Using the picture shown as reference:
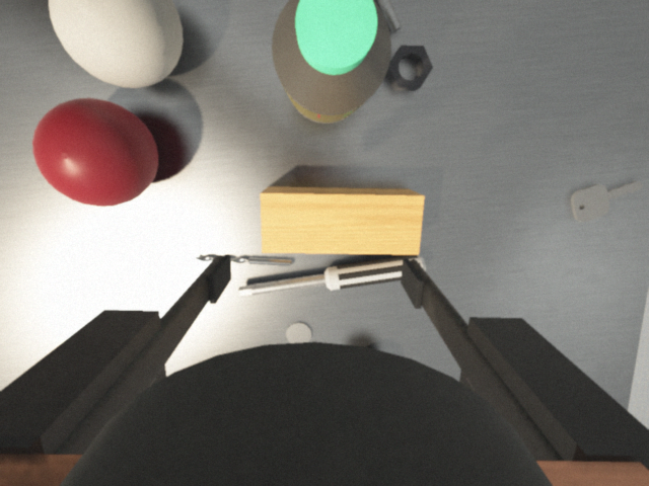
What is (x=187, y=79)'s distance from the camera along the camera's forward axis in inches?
9.67

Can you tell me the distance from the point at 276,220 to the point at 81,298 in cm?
18.3

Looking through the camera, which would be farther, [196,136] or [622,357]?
[622,357]

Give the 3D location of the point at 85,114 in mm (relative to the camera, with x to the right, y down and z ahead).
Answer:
(-133, -72, 197)

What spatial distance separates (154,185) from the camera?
0.867 feet

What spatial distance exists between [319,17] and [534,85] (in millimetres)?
198

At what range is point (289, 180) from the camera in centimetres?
26.6

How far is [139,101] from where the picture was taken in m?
0.249

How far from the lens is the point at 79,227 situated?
27.1 centimetres

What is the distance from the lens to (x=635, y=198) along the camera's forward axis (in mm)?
276

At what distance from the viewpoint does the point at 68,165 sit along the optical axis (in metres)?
0.195

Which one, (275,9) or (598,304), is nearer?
(275,9)

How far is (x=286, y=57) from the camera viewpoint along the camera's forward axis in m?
0.156

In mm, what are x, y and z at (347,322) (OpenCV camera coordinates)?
(19, 67, 299)

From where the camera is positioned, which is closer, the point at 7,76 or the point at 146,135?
the point at 146,135

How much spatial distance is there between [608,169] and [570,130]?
46mm

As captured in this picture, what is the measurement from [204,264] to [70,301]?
0.115m
